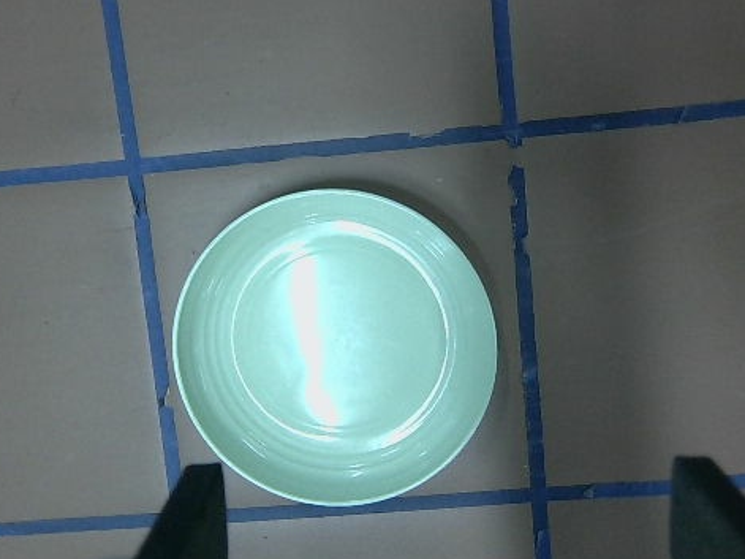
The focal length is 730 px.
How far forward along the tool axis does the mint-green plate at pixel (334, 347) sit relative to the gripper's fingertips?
0.316 metres along the approach axis.
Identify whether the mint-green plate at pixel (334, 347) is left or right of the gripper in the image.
Left, judging by the image.
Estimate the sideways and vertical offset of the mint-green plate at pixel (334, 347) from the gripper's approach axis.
The gripper should go 0.046 metres to the left and 0.064 metres down.
